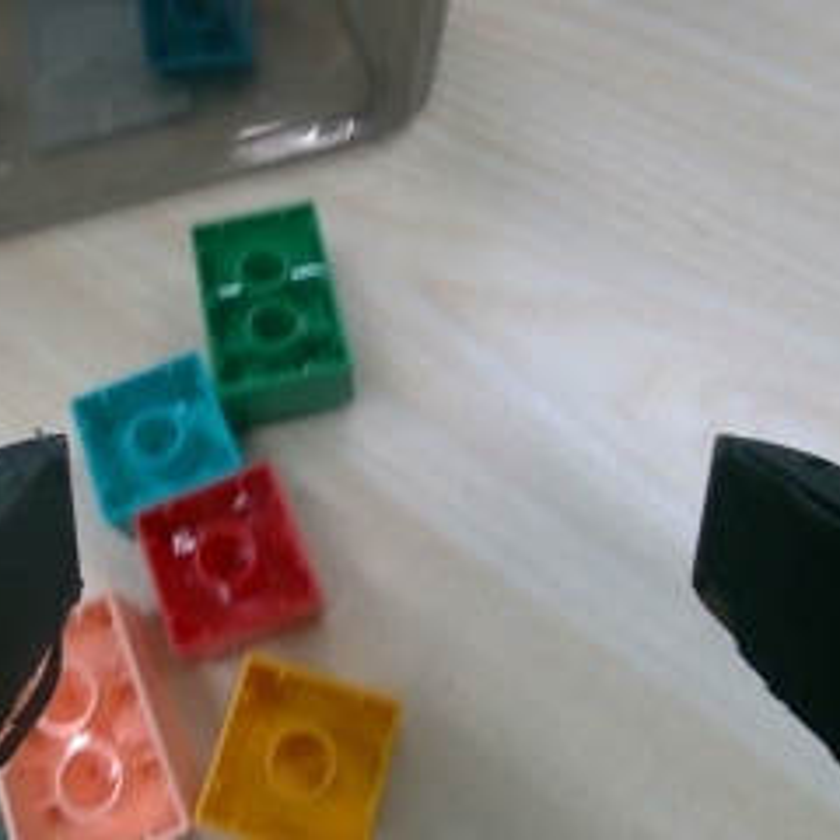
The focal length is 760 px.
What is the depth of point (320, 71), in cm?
23.6
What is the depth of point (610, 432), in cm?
18.5
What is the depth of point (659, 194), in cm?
21.1
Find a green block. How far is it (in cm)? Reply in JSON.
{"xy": [274, 316], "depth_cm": 18.1}
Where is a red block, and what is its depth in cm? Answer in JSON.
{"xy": [222, 537], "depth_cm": 16.1}
